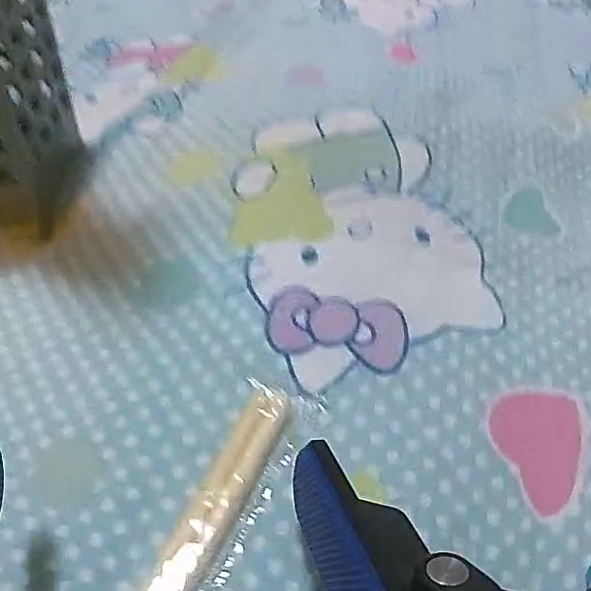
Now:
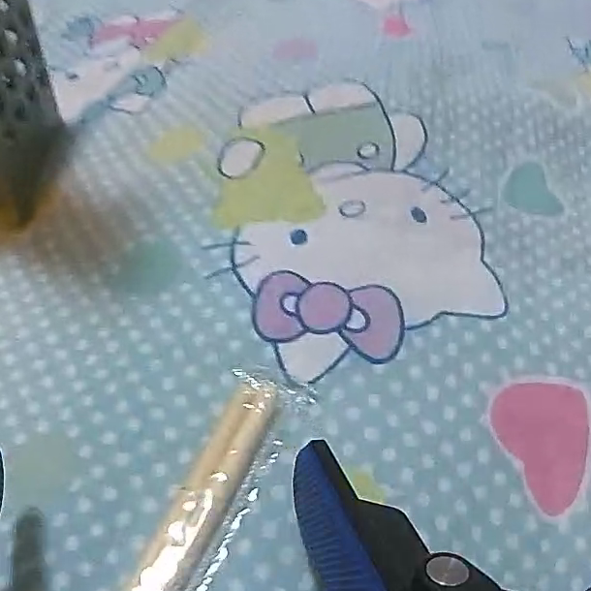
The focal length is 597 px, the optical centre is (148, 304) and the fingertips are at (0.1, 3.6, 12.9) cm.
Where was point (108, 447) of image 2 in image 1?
[130, 450]
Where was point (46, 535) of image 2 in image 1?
[71, 532]
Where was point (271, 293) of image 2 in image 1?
[284, 308]
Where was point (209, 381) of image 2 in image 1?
[225, 390]
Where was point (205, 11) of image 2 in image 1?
[219, 36]
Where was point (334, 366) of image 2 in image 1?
[343, 377]
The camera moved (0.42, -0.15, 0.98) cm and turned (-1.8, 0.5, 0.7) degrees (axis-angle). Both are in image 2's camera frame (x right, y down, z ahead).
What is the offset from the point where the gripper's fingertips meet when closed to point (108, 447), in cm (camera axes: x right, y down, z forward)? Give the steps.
In image 1: (130, 450)
Lens distortion: small
Without the rotation = (130, 450) rotated by (1.8, -0.5, -0.7) degrees = (127, 431)
Parallax in x = 127 - 108 = 19 px
Pixels from centre = 127 - 148 = -21 px
Depth = (focal length · move right - pixels from centre · move ahead) / parallax = (597 · 0.42 - (-21) · 0.98) / 19 = (250.74 - (-20.58)) / 19 = 271.32 / 19 = 14.3 cm
Right of the camera = (x - centre x) · depth / focal length = (108 - 148) · 14.3 / 597 = -1.0 cm
Down from the camera = (y - centre y) · depth / focal length = (447 - 304) · 14.3 / 597 = 3.4 cm
From the fingertips = (right, down, depth) - fingertips = (-1.0, 3.4, 14.3) - (0.1, 3.6, 12.9) = (-1.1, -0.2, 1.4) cm
If I closed now, would that point be between the fingertips? maybe
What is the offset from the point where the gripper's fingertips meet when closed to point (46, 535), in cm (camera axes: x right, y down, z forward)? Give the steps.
In image 1: (71, 532)
Lens distortion: too large to triangulate
Depth ≈ 12.8 cm
Right of the camera ≈ -2.3 cm
Down from the camera ≈ 5.3 cm
From the fingertips = (right, down, depth) - fingertips = (-2.3, 5.3, 12.8) - (0.1, 3.6, 12.9) = (-2.4, 1.7, -0.1) cm
If I closed now, would that point be between the fingertips? maybe
